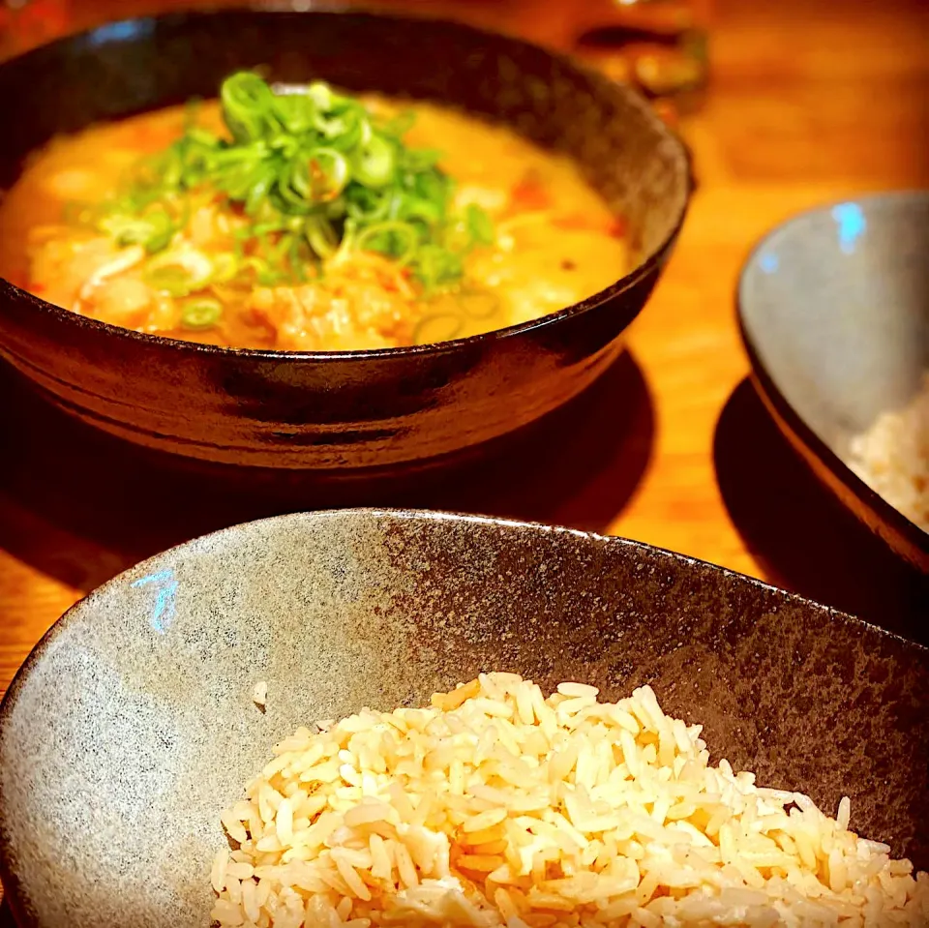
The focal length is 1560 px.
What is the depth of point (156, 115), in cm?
45.4
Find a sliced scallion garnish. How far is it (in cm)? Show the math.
Location: (297, 191)
Edge pixels: (85, 211), (486, 214)
Apparent size = √((486 - 85)² + (214 - 211)²) = 401 px
True size ≈ 10.0 cm
Distance from the camera = focal length × true size / apparent size = 1560 × 10.0 / 401 = 38.9 cm
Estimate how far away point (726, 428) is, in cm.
39.6
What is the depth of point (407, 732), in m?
0.307
